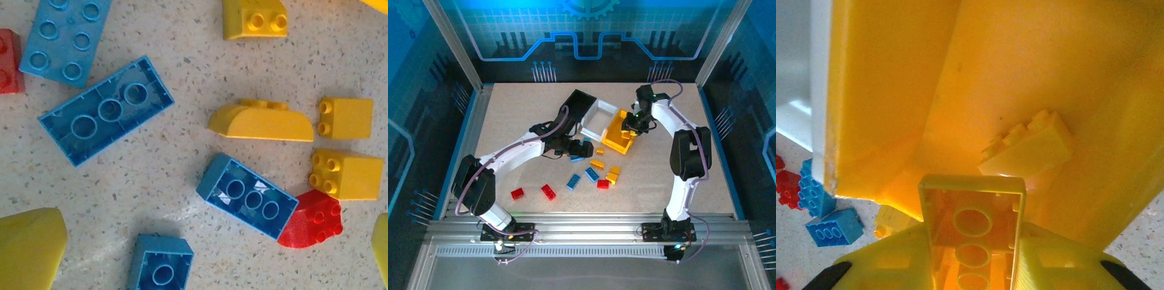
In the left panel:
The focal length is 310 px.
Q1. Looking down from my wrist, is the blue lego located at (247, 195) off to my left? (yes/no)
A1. No.

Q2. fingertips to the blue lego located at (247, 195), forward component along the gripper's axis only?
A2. 8.9 cm.

